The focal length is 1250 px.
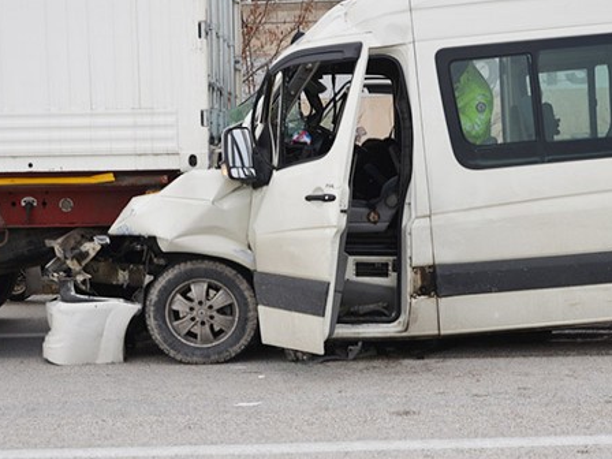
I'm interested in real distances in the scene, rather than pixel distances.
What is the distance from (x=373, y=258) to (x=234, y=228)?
0.94 meters

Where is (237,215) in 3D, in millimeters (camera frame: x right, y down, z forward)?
(-456, -95, 8266)

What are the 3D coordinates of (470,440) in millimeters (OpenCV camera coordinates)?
(797, 1021, 6031)

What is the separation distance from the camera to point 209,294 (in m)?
8.29

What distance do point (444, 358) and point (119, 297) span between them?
2394mm

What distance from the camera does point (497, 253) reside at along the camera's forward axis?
311 inches

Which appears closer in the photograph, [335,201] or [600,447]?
[600,447]

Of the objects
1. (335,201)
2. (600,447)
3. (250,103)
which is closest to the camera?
(600,447)

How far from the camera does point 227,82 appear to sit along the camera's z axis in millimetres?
9702

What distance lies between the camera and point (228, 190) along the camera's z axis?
325 inches

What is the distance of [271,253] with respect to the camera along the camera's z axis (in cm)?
794

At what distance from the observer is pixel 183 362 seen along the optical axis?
8.36m

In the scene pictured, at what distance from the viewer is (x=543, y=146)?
790 cm

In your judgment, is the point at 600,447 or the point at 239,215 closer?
the point at 600,447

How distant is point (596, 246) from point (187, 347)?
2748mm

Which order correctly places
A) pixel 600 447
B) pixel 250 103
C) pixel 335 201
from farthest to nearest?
pixel 250 103
pixel 335 201
pixel 600 447

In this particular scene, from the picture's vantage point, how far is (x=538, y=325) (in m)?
7.98

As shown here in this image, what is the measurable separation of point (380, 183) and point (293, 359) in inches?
52.0

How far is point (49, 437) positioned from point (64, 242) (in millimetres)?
2476

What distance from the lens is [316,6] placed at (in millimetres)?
22764

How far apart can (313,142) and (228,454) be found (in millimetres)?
2897

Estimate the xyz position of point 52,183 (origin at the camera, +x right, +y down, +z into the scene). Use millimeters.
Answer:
(-1696, -306, 8379)
